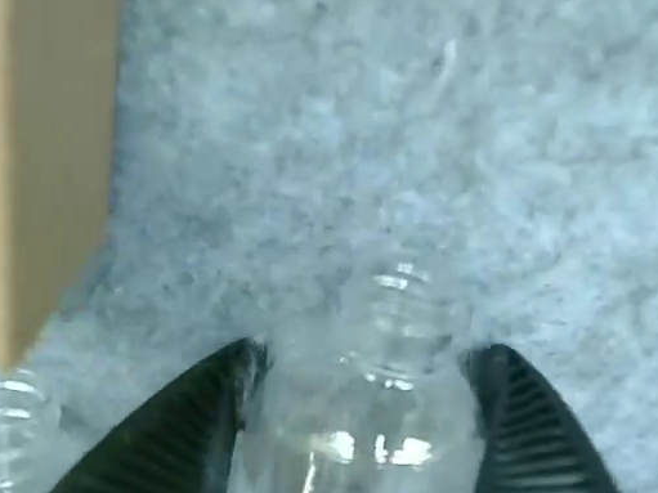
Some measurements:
depth check: the point at <598, 355> vs the point at <607, 13>, which is farther
Options: the point at <598, 355> | the point at <607, 13>
the point at <598, 355>
Give me the depth of the point at <558, 93>.
Options: 2.7 inches | 1.9 inches | 1.3 inches | 3.8 inches
3.8 inches
Please report the distance between the lens and the point at <356, 290>.
Options: 4.4 inches | 9.1 inches
4.4 inches
What's the length of the vector from the point at <417, 277> to the point at <607, 13>?
Options: 1.2 inches | 0.7 inches | 2.1 inches
2.1 inches
Range to the point at <420, 281>?
Options: 9.2 inches | 2.1 inches | 4.4 inches
4.4 inches
